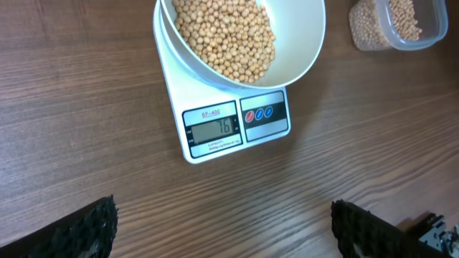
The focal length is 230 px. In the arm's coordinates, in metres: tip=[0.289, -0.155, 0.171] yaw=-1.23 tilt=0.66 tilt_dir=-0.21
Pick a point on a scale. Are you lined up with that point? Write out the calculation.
Scale: at (230, 119)
Spot straight below the gripper: (168, 171)
Offset right in the picture ≈ 0.069 m
Offset up in the picture ≈ 0.062 m
Picture right, in the arm's axes = (cos(yaw), sin(yaw)) = (cos(-1.23), sin(-1.23)) = (0.334, -0.942)
Picture up, in the arm's axes = (-sin(yaw), cos(yaw)) = (0.942, 0.334)
Move = offset right × picture right + offset up × picture up = 0.069 × (0.334, -0.942) + 0.062 × (0.942, 0.334) = (0.081, -0.044) m
New position = tip + move = (0.289, -0.155) + (0.081, -0.044) = (0.370, -0.199) m
Length of the move = √(0.081² + (-0.044)²) = 0.092 m
Lined up (within 0.02 m)? 0.092 ≥ 0.02, so no
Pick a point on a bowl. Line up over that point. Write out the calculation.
Bowl: at (297, 16)
Spot straight below the gripper: (168, 171)
Offset right in the picture ≈ 0.124 m
Offset up in the picture ≈ 0.174 m
Picture right, in the arm's axes = (cos(yaw), sin(yaw)) = (cos(-1.23), sin(-1.23)) = (0.334, -0.942)
Picture up, in the arm's axes = (-sin(yaw), cos(yaw)) = (0.942, 0.334)
Move = offset right × picture right + offset up × picture up = 0.124 × (0.334, -0.942) + 0.174 × (0.942, 0.334) = (0.205, -0.059) m
New position = tip + move = (0.289, -0.155) + (0.205, -0.059) = (0.494, -0.214) m
Length of the move = √(0.205² + (-0.059)²) = 0.213 m
Lined up before the move (within 0.02 m)? 0.213 ≥ 0.02, so no
